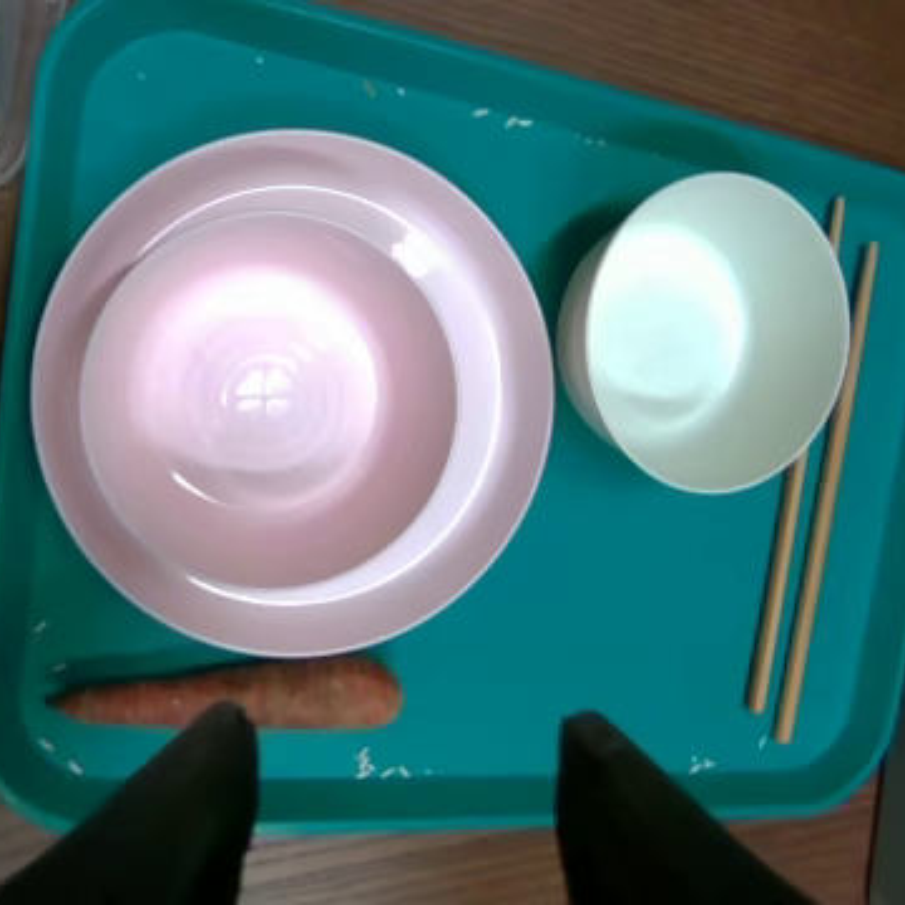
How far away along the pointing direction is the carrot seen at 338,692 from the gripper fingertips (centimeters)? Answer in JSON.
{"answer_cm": 16.1}

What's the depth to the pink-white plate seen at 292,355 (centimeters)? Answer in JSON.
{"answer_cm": 30.0}

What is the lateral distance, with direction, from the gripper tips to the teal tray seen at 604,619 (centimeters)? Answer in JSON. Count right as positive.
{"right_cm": 8.6}

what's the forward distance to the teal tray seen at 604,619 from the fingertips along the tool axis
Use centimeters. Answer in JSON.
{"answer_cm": 22.2}

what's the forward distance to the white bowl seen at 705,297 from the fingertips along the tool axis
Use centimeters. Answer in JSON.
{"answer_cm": 27.6}

